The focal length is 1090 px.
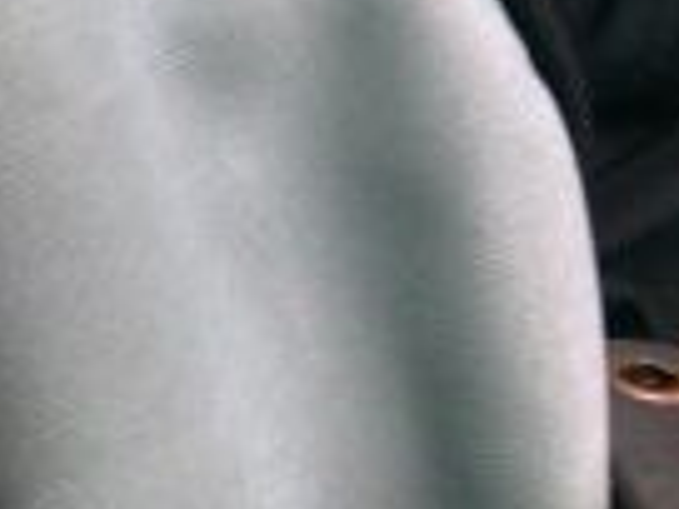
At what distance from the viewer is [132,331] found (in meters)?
0.060

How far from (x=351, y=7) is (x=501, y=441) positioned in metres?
0.028

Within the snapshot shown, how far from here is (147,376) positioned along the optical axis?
6.1cm

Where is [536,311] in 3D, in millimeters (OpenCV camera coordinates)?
(11, 3, 68)

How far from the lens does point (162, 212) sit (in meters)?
0.061

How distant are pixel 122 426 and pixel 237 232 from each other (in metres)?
0.013

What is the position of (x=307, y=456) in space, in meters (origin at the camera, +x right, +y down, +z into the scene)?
(-0.002, 0.012, 0.068)

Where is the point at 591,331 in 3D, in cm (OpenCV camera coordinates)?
(1.5, 0.5, 7.1)

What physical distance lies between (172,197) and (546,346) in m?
0.024

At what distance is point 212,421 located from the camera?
0.063 meters

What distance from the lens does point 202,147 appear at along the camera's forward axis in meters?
0.063

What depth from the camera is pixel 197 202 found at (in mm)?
63

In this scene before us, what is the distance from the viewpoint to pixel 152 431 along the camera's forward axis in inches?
2.40

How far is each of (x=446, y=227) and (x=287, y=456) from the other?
17 mm

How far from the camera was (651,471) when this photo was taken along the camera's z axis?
73 mm

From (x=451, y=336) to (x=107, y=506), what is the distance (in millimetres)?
23

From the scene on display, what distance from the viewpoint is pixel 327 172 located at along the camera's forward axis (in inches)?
2.63
